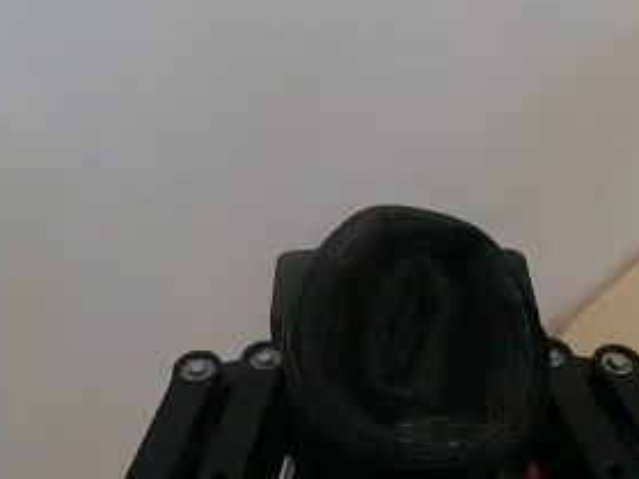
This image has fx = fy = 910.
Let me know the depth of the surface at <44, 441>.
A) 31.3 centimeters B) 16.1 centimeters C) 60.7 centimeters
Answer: A
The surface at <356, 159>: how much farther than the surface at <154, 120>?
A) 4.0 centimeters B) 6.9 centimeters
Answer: B
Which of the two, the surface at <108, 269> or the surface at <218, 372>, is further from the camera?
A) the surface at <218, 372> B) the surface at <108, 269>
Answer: B
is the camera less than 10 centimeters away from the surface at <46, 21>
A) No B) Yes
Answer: A
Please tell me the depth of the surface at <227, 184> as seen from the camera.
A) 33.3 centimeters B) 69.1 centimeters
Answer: A
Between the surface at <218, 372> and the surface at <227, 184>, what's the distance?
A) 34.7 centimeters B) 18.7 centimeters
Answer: B
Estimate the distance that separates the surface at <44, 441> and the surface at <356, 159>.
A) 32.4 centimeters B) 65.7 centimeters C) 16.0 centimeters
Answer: C
